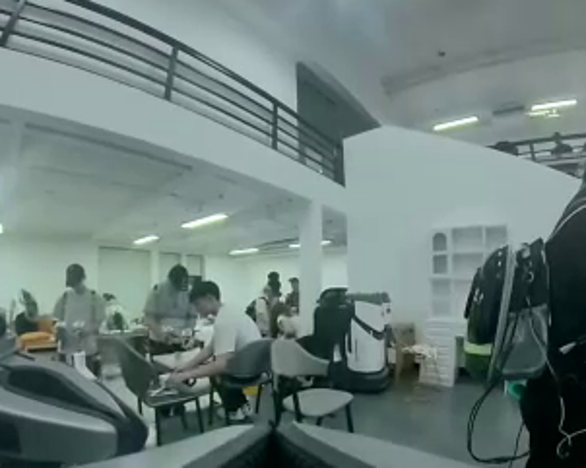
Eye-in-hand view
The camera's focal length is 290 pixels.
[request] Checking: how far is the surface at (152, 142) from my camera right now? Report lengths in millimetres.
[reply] 2650 millimetres.
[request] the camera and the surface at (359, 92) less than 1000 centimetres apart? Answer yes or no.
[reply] Yes.
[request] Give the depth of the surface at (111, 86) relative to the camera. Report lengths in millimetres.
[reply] 2356 millimetres.
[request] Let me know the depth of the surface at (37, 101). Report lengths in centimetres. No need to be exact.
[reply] 189 centimetres.
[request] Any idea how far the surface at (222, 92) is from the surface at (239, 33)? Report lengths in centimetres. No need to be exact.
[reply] 129 centimetres.
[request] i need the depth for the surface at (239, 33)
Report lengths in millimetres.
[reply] 4121 millimetres.
